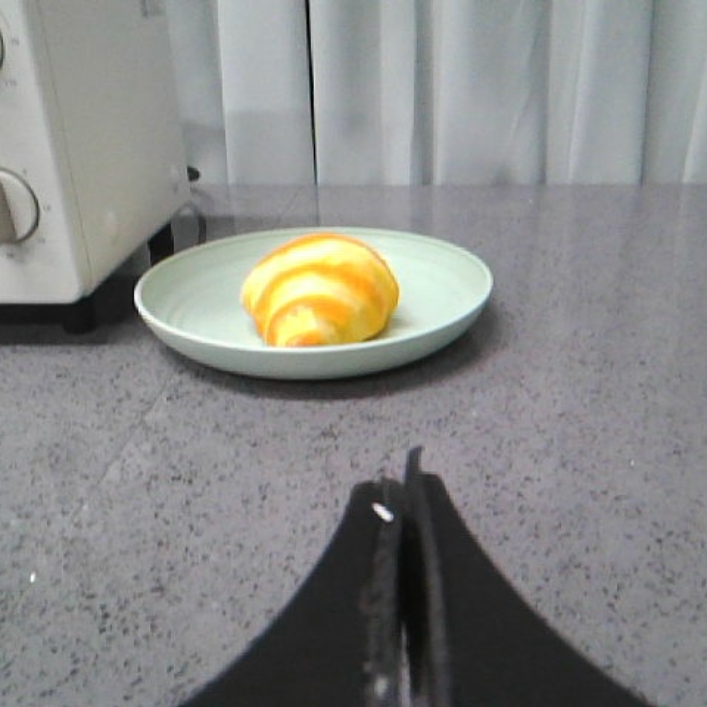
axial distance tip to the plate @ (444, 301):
312mm.
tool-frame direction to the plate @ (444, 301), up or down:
Down.
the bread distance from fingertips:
244mm.
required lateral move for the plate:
Right.
